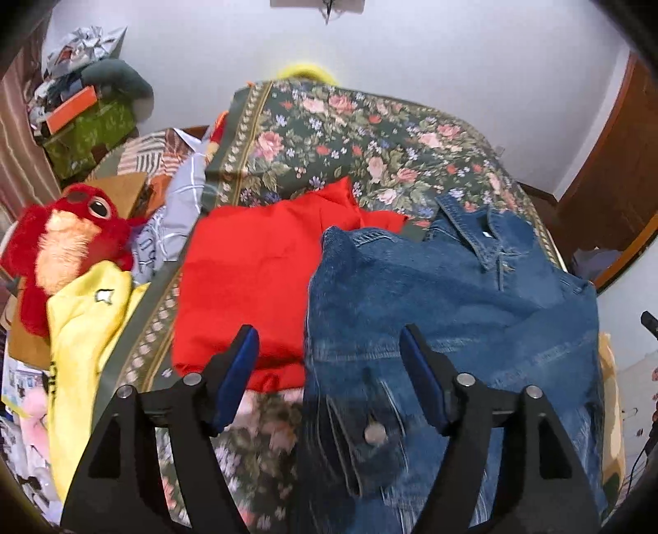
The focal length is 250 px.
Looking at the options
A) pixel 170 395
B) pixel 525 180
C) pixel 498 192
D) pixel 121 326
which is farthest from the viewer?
pixel 525 180

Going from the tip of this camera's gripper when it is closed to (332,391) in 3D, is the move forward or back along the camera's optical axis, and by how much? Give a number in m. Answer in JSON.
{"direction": "forward", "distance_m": 0.027}

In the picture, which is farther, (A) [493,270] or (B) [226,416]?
(A) [493,270]

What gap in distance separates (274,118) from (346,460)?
0.464 m

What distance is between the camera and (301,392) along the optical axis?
23.3 cm

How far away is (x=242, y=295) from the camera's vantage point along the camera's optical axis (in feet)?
0.746

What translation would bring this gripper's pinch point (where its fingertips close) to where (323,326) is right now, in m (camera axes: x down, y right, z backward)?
(0.009, -0.005, -0.046)

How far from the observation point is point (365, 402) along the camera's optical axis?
0.160 meters

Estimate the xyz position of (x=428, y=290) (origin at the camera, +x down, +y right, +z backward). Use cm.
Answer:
(2.4, 9.2, -22.2)

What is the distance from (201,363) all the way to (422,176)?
1.424 ft

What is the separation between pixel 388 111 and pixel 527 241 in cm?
41.8

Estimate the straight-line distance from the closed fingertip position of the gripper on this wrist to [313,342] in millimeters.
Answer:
45

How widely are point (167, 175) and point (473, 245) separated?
0.768 metres

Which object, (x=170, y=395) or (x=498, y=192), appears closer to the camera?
(x=170, y=395)

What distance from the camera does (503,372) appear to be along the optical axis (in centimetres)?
19.1

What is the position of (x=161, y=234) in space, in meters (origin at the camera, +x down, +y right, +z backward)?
(-0.047, -0.259, -0.322)

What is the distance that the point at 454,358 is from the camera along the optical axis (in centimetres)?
20.4

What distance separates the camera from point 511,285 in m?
0.250

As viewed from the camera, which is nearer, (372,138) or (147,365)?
(147,365)

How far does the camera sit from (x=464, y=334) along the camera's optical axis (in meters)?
0.216

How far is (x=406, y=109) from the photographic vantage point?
526mm

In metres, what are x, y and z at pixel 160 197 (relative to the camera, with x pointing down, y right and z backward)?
(-0.184, -0.462, -0.557)

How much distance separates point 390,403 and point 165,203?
1.355ft

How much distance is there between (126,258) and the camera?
324mm

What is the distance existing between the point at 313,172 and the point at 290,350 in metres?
0.280

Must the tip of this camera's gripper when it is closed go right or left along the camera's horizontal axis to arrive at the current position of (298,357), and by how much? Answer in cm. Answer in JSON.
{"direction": "left", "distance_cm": 2.6}

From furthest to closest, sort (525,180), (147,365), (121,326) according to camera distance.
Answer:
(525,180) → (121,326) → (147,365)
